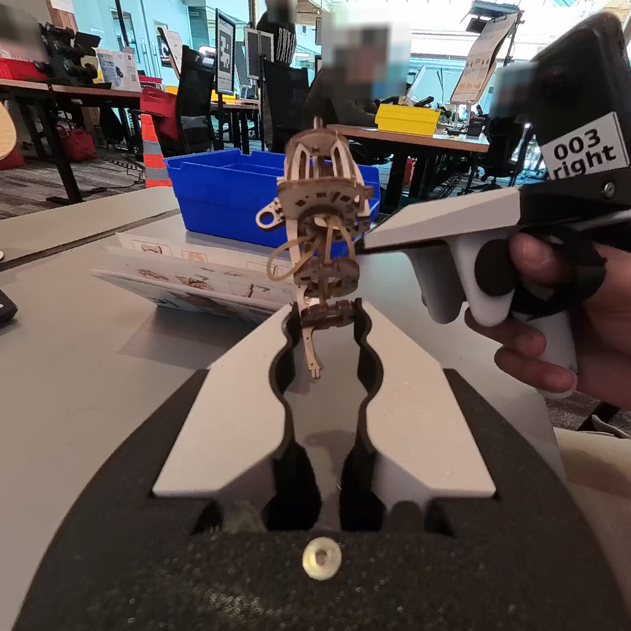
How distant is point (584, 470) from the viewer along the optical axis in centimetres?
25.9

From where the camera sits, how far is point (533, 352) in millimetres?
168

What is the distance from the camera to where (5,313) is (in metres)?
0.29

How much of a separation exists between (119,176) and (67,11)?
9.050 ft

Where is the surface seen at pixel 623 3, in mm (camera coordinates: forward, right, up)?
(4867, 4596, 4598)

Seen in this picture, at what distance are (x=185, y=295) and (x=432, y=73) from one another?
4987 millimetres

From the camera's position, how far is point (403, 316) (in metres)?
0.35

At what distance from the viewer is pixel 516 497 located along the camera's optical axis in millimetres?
58

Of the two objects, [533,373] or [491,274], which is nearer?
[491,274]

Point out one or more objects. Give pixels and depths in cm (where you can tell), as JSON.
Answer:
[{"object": "dangling rubber band", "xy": [289, 259]}, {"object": "table", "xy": [51, 370], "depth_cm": 25.4}, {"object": "model", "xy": [319, 222], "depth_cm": 13.9}, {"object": "white label", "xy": [581, 152], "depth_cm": 18.6}]

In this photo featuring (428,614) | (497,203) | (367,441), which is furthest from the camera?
(497,203)

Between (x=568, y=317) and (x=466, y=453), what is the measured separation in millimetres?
156

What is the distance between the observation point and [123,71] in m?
2.46

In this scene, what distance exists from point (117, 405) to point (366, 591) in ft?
0.78

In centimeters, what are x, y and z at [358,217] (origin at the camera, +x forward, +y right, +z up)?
(14.5, 2.0, 4.3)

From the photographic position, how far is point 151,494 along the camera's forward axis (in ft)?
0.20

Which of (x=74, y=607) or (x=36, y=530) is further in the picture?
(x=36, y=530)

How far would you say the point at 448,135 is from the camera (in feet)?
5.88
